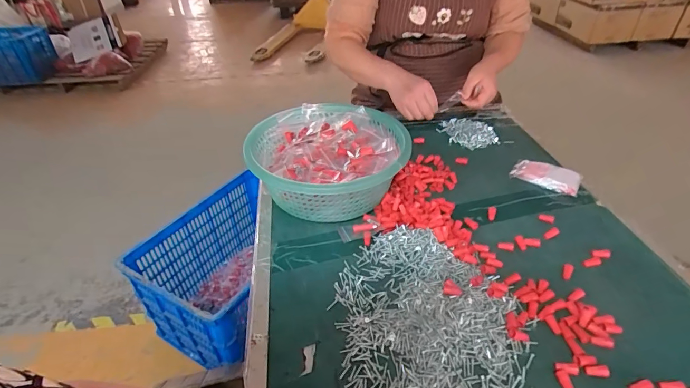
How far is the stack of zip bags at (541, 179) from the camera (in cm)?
70.4
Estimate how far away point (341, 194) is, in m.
0.61
